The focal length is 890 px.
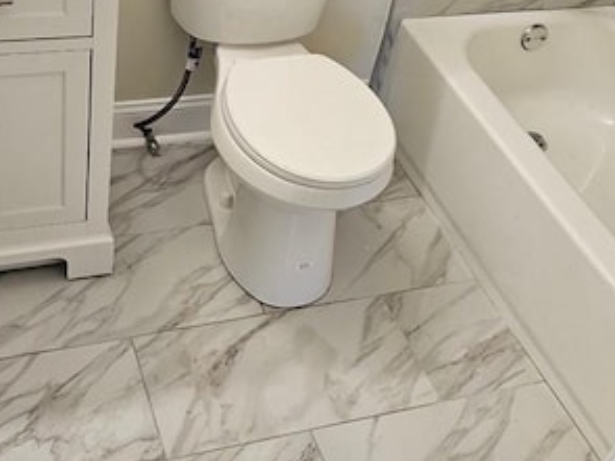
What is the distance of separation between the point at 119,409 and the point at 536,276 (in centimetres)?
89

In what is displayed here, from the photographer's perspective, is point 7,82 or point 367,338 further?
point 367,338

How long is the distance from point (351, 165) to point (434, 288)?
1.64 ft

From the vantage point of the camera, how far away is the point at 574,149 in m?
2.39

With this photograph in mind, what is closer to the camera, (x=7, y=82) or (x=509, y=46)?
(x=7, y=82)

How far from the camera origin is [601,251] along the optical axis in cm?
176

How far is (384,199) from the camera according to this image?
7.47ft

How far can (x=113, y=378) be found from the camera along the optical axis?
1.73 metres

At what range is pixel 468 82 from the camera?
2.11 metres

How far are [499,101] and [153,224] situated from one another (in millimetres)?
884

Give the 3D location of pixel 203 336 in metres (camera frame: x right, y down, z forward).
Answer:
(-0.22, 0.22, 1.85)

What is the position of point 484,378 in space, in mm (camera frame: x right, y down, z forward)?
(355, 297, 1894)

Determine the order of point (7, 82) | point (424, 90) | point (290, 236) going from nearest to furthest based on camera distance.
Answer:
1. point (7, 82)
2. point (290, 236)
3. point (424, 90)

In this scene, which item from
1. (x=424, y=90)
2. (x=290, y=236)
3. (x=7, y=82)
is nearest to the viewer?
(x=7, y=82)

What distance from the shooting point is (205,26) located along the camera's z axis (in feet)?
6.31

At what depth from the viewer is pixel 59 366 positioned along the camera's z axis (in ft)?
5.68

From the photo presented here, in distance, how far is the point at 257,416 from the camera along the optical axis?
1.73 m

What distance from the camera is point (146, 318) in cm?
186

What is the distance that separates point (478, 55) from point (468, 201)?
442 millimetres

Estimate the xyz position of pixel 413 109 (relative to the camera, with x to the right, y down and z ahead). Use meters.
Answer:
(0.27, -0.31, 2.28)

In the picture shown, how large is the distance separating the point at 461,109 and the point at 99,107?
86 centimetres

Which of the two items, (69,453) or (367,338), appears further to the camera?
(367,338)

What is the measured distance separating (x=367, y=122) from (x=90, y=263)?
662 millimetres
